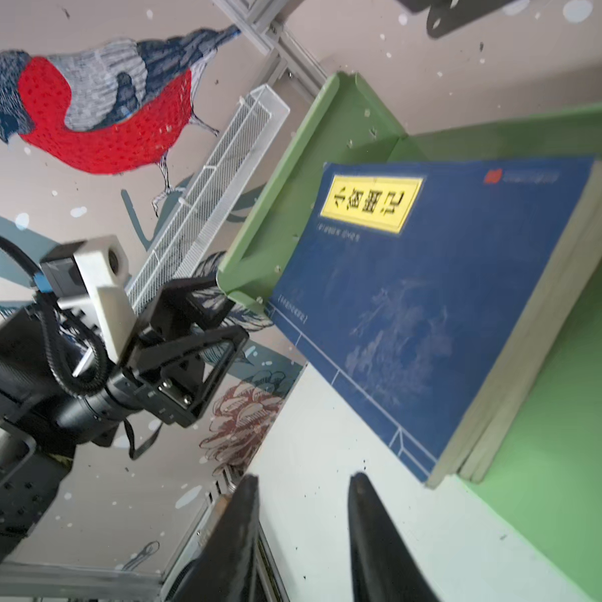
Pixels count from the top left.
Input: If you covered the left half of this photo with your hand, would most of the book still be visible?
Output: yes
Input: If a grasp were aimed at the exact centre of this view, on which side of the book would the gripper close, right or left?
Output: left
